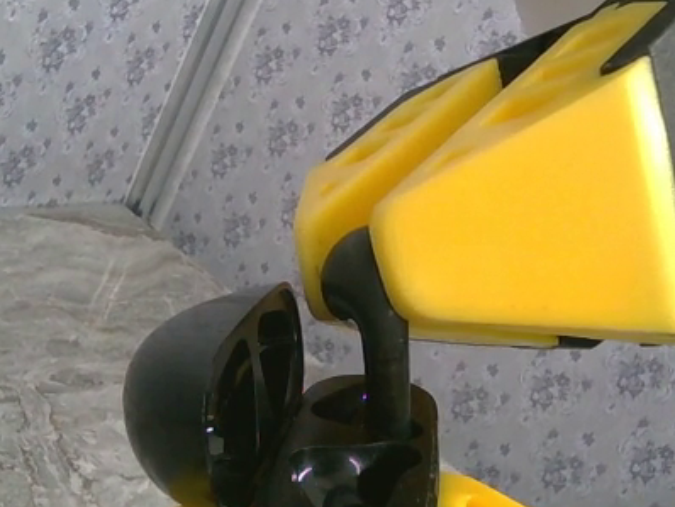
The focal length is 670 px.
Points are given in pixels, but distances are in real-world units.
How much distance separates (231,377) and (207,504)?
0.55 inches

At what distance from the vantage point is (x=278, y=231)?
81.0cm

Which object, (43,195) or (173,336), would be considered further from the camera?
(43,195)

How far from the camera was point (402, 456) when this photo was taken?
84 millimetres

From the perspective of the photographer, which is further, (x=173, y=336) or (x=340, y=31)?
(x=340, y=31)

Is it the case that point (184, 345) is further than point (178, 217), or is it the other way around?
point (178, 217)

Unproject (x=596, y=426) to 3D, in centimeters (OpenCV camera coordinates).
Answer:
(26.1, 17.5, 66.8)

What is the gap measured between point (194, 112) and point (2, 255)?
12.63 inches

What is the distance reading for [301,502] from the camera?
0.071 meters

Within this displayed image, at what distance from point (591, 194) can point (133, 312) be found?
1.908 feet

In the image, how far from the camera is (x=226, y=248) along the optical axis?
2.777 feet

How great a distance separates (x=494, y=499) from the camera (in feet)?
0.263

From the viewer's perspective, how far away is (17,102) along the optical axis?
0.643 m

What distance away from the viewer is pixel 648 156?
8.0 centimetres

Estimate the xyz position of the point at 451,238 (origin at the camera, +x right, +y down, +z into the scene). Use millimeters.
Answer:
(14, -2, 83)

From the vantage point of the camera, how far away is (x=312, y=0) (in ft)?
2.494

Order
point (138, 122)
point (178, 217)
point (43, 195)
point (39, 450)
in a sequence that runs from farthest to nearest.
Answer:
point (178, 217), point (138, 122), point (43, 195), point (39, 450)

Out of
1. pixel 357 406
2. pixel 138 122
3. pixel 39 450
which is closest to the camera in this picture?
pixel 357 406

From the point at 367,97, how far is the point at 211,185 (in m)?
0.237

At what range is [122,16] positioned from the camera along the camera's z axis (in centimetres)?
69.1

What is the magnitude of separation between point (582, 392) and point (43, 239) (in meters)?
0.559

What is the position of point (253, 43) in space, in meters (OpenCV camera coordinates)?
(-0.101, -0.251, 0.800)

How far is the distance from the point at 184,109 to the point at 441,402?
0.469 m
